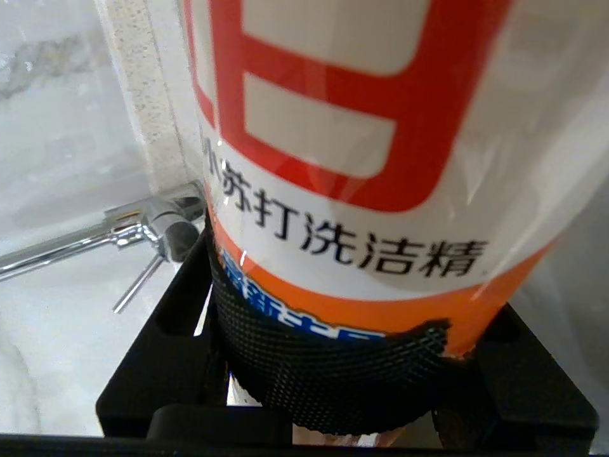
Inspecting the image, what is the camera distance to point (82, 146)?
448 mm

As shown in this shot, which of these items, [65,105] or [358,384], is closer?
[358,384]

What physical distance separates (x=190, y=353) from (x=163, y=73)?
0.44m

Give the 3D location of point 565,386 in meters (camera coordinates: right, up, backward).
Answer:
(0.050, -0.030, -0.081)

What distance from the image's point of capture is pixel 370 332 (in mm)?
68

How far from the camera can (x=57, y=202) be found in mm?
452

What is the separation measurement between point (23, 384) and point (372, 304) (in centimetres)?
58.9

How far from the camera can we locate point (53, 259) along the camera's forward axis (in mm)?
367

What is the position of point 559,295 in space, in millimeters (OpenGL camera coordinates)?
(245, -65, -404)

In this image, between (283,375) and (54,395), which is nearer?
(283,375)

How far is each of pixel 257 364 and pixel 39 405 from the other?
0.58 metres

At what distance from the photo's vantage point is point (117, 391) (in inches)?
2.89

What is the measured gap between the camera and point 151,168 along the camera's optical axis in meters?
0.48

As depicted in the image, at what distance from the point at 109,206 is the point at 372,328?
487 millimetres

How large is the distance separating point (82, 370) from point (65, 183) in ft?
0.84

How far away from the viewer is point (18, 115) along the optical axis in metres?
0.41

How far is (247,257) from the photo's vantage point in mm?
67

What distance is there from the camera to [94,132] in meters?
0.45

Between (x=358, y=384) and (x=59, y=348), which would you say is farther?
(x=59, y=348)

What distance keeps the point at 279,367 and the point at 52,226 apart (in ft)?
1.56

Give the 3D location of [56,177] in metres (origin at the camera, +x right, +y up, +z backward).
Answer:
(-0.274, 0.056, -0.443)
